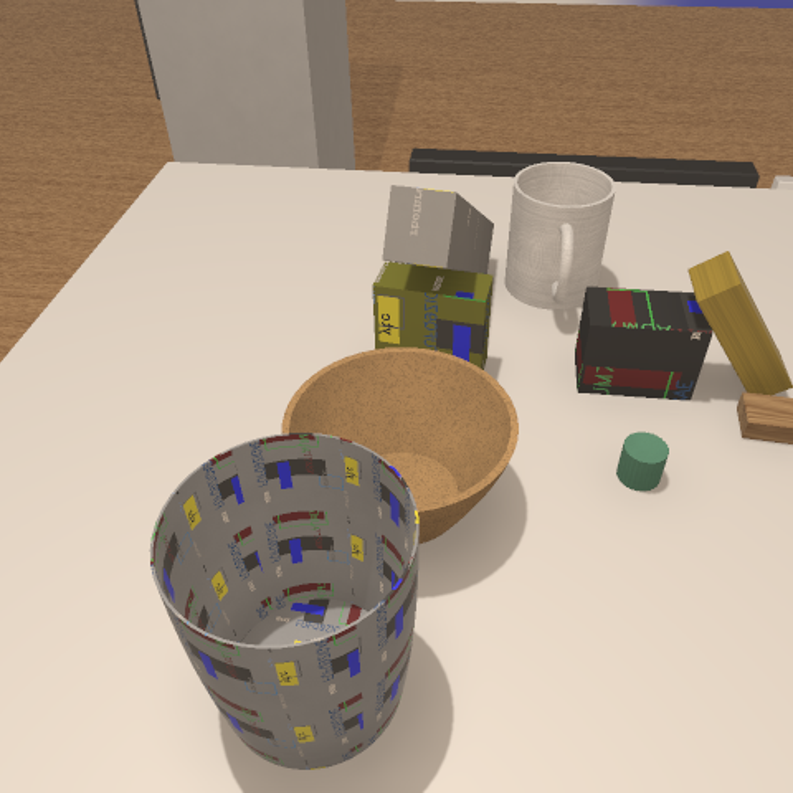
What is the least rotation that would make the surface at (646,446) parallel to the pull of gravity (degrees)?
90 deg
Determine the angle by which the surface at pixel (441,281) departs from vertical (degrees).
90 deg
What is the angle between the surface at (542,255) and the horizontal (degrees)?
90 deg
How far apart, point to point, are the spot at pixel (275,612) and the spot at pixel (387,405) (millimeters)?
158 mm
